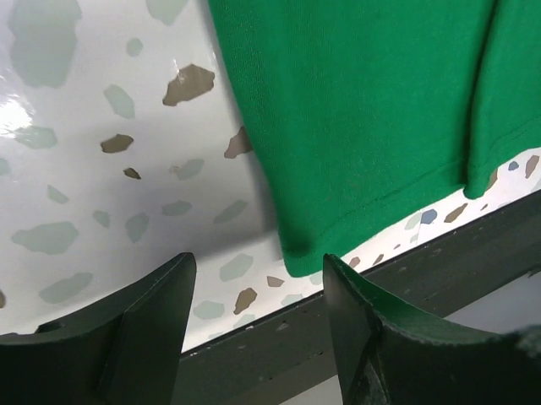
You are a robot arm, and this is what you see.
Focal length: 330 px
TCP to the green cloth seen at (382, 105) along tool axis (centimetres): 4.9
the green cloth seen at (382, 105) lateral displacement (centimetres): right 5.6
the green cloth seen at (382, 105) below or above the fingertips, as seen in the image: above
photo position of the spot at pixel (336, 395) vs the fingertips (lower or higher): lower
